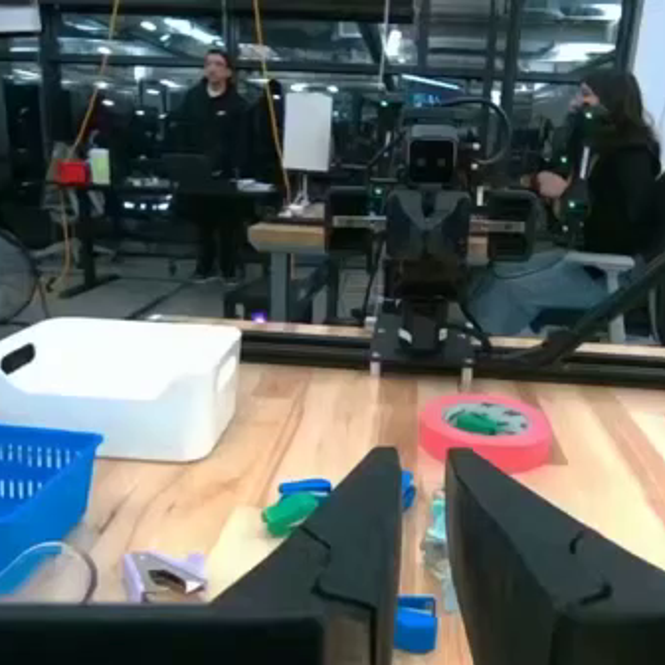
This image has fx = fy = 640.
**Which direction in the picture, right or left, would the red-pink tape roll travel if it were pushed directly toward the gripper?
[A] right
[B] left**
[B] left

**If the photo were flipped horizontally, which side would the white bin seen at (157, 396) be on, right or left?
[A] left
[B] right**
[B] right

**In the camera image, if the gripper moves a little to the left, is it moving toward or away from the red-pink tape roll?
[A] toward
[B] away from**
[B] away from

